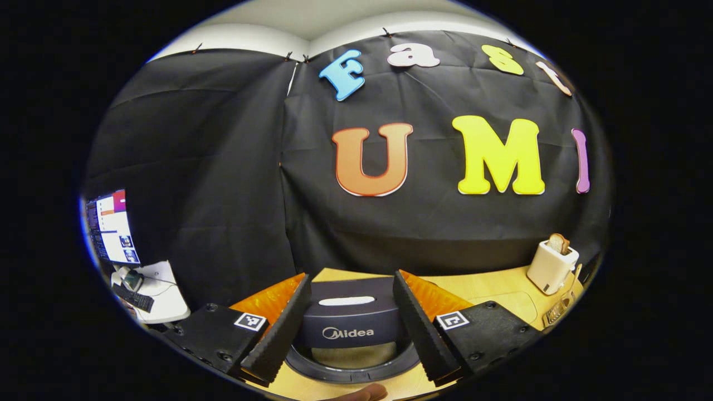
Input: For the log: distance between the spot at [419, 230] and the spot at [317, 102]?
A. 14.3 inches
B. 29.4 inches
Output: B
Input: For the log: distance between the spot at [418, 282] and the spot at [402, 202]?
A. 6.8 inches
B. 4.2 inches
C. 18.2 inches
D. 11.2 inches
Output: C
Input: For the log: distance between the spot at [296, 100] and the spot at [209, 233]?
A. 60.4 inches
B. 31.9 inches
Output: B
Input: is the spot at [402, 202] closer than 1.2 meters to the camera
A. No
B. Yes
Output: B
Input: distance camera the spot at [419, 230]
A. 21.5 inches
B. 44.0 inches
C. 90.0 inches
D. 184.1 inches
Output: A
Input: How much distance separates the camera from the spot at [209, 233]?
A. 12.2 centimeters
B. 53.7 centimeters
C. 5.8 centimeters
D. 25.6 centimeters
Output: B
